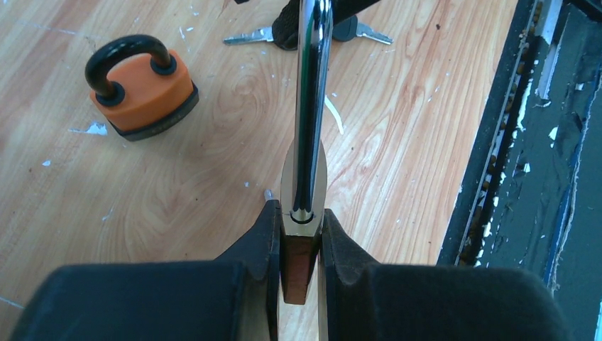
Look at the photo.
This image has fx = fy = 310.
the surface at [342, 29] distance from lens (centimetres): 20
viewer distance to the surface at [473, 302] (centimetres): 3
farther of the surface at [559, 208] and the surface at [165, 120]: surface at [559, 208]
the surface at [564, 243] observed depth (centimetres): 24
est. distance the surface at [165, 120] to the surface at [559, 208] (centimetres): 29
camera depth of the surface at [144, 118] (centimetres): 15
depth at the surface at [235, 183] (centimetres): 18
